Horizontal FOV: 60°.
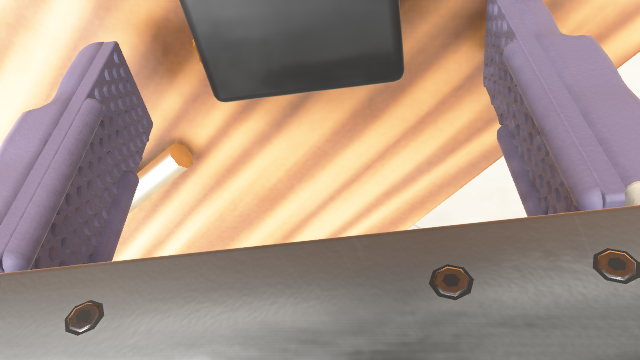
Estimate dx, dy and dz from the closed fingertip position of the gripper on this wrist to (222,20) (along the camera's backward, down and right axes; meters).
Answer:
(0.022, -0.005, -0.019)

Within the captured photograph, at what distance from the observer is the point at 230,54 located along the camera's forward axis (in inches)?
5.30

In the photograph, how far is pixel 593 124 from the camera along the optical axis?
92 mm

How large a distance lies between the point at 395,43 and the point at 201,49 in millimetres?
47

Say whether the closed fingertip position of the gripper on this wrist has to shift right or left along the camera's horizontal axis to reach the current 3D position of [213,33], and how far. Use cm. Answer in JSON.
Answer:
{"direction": "left", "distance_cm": 2.1}

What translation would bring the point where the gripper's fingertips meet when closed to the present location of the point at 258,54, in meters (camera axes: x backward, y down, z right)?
(0.016, 0.002, -0.011)

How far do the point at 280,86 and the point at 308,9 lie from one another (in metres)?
0.022

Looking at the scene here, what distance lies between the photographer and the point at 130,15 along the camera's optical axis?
0.523 feet

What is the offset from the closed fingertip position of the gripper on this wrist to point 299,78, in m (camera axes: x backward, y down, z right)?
(0.012, 0.007, -0.001)

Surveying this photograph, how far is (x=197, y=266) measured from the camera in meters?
0.069

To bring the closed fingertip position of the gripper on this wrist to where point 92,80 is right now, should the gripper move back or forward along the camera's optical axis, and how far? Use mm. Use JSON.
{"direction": "back", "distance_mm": 19}

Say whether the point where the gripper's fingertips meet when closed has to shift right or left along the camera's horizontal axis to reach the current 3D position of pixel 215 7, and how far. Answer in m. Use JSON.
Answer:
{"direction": "left", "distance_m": 0.020}

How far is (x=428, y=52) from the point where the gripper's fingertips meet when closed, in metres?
0.039

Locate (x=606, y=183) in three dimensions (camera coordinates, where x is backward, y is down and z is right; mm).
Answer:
(-83, 1, 43)

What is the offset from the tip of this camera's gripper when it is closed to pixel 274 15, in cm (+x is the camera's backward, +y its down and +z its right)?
(2.3, -0.5, -0.7)

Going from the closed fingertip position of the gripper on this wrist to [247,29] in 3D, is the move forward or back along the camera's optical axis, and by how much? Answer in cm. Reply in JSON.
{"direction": "back", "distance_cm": 2.0}

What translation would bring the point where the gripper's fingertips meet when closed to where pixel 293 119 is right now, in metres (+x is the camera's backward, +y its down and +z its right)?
(-0.032, 0.012, -0.005)

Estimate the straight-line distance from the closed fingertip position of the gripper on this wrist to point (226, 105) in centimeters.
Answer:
4.0

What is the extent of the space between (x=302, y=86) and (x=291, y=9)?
0.021 meters

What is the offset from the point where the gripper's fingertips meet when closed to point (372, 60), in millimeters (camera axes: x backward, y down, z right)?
(16, 3, 17)
